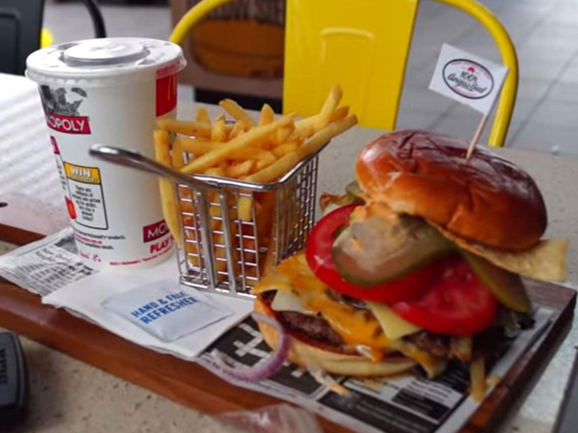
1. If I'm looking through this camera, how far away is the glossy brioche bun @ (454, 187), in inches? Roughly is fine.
Somewhere near 23in.
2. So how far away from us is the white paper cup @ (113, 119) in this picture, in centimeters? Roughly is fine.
Roughly 65cm.
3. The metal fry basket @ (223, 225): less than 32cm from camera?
No.
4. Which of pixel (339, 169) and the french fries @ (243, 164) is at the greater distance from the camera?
I think pixel (339, 169).
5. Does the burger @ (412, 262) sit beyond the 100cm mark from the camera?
No.
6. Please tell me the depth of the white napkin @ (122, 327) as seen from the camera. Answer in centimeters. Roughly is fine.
It's roughly 63cm from the lens.
